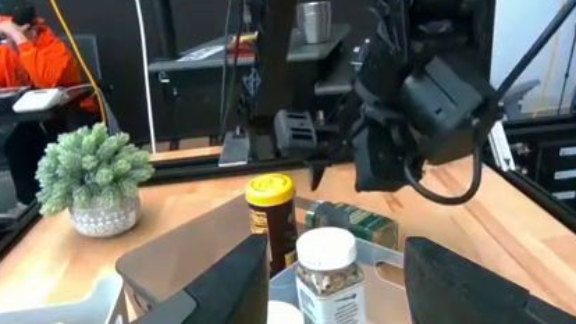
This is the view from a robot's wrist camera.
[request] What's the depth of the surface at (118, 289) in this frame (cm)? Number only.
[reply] 35.9
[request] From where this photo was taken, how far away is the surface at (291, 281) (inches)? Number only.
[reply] 14.4
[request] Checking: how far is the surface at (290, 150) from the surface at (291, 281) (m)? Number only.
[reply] 0.129
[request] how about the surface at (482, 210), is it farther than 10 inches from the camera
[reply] Yes.
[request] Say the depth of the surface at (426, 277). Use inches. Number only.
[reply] 3.5
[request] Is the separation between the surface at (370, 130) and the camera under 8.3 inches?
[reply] No.
